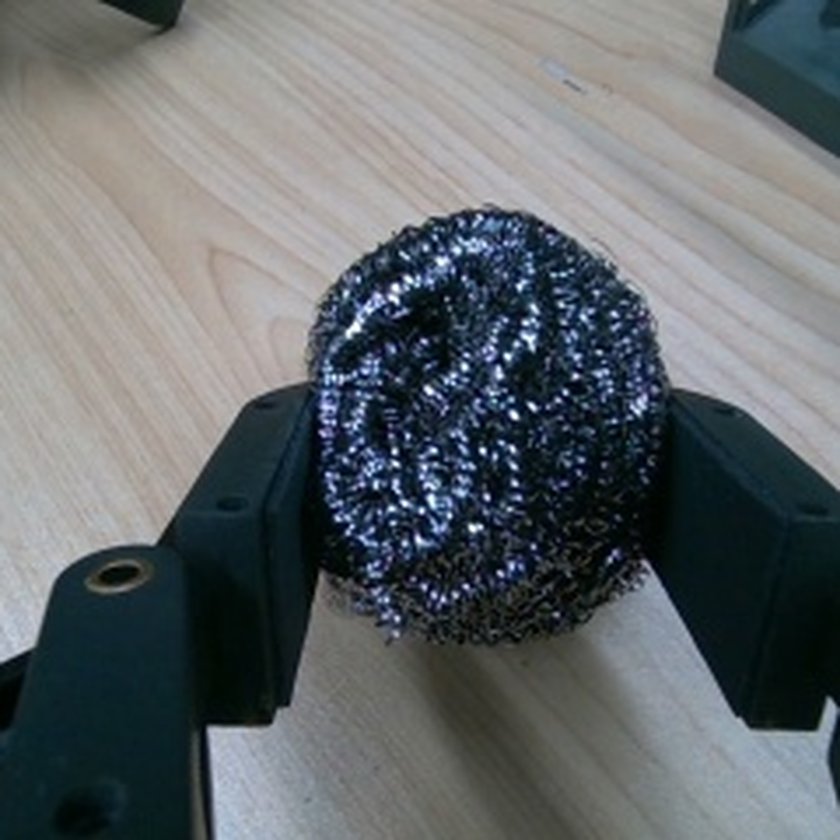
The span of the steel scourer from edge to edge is 0.041 metres.
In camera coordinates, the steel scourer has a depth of 0.087 metres.
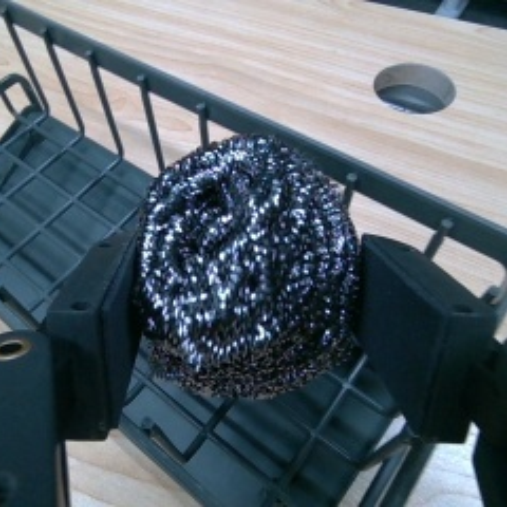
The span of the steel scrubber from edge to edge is 0.045 metres.
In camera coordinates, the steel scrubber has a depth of 0.087 metres.
